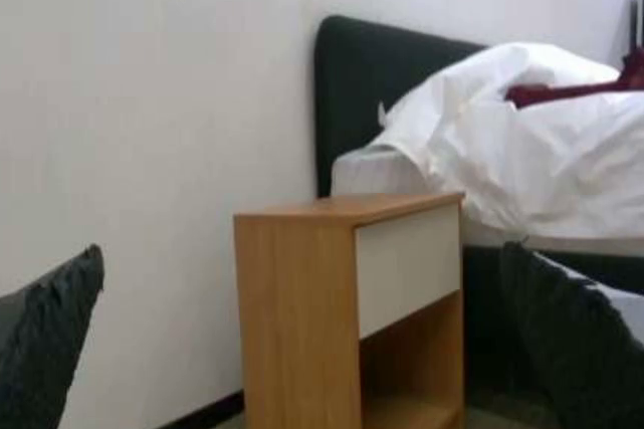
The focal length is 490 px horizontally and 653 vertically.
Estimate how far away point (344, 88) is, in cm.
151.1
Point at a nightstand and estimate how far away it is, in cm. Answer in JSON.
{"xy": [350, 281], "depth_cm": 84.0}
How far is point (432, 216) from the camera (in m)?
0.988
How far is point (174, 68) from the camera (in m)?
1.188
